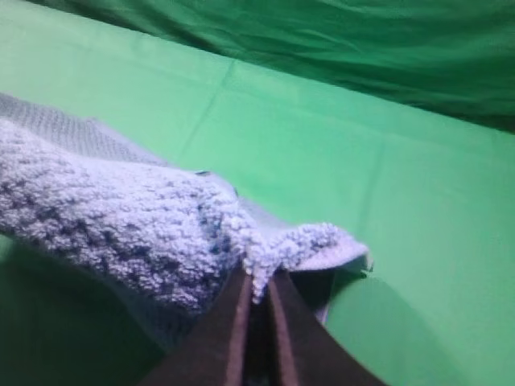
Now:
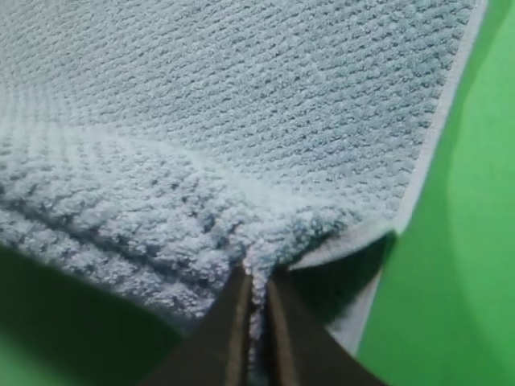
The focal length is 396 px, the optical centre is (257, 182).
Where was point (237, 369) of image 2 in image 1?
on the gripper
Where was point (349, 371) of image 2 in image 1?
on the gripper
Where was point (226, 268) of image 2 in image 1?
moved
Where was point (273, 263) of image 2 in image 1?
moved
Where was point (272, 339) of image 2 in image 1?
on the gripper
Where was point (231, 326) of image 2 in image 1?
on the gripper
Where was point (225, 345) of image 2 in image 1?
on the gripper
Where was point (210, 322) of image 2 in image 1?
on the gripper
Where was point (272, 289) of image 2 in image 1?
on the gripper
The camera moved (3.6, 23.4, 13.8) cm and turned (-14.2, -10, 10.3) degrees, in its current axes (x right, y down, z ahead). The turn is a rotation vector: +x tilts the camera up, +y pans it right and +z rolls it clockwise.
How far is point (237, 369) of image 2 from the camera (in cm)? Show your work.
Same point in image 1: it moves with the camera, so can't triangulate
Estimated depth: about 6.9 cm
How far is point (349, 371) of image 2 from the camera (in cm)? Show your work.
Same point in image 1: it moves with the camera, so can't triangulate
Estimated depth: about 6.9 cm
